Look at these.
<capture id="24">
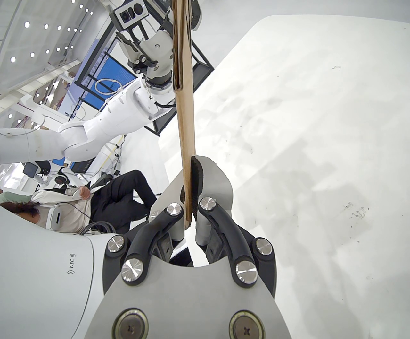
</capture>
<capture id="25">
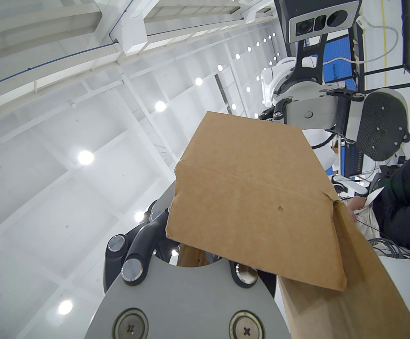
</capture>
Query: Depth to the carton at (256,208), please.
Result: 6.3 cm
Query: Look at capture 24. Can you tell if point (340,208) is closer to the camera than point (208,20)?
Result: Yes
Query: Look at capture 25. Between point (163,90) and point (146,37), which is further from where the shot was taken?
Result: Point (163,90)
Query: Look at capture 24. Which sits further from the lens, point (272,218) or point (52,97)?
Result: Point (52,97)
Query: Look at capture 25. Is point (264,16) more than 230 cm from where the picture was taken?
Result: Yes
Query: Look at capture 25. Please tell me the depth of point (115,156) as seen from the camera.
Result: 347.9 cm
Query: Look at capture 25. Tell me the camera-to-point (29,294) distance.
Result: 256.4 cm
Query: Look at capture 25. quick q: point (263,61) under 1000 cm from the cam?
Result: Yes
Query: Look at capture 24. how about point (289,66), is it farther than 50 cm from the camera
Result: No
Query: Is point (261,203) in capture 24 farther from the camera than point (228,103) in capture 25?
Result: No
